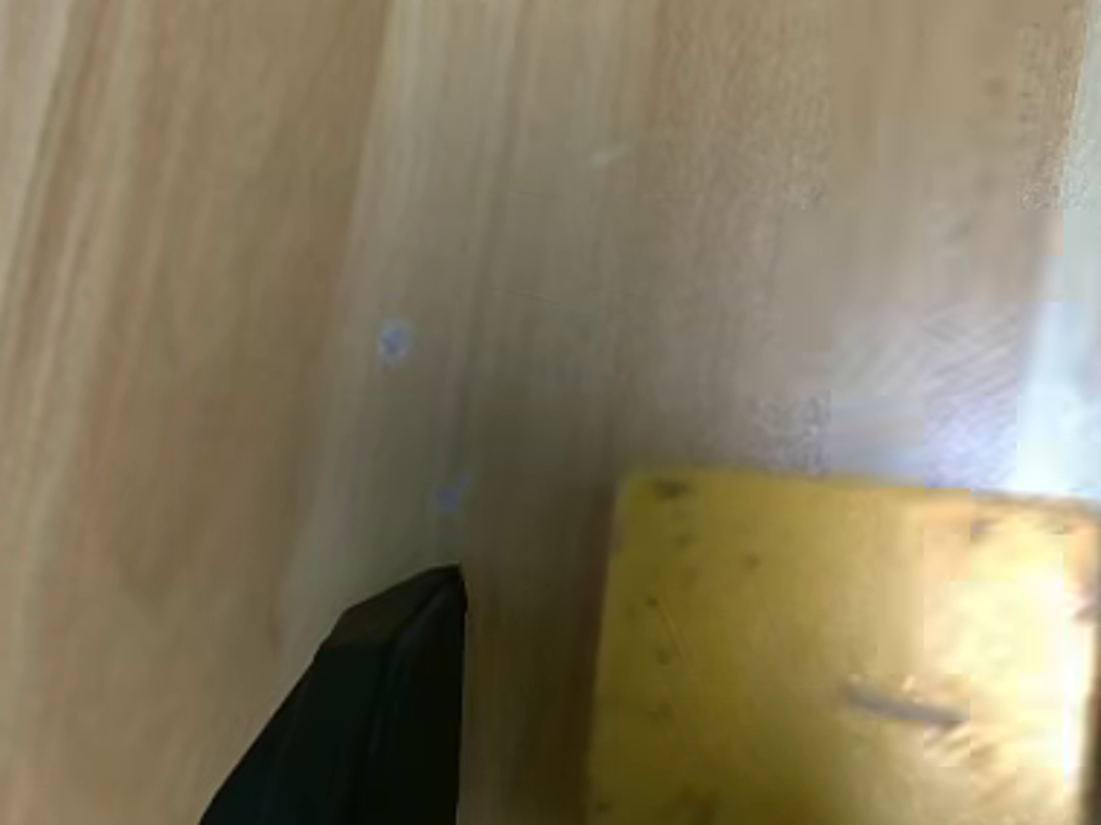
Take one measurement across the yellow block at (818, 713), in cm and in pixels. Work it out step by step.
Real span ≈ 4.6 cm
Edges: (595, 691), (1095, 742)
Apparent span = √((1095 - 595)² + (742 - 691)²) = 503 px
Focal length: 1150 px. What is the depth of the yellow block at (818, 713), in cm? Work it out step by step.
Depth = focal length × real span / apparent span = 1150 × 4.6 / 503 = 10.5 cm
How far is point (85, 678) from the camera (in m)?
0.145
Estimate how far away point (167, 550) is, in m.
0.145
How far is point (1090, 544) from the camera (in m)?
0.104
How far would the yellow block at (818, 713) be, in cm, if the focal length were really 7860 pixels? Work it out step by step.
Depth = focal length × real span / apparent span = 7860 × 4.6 / 503 = 71.9 cm
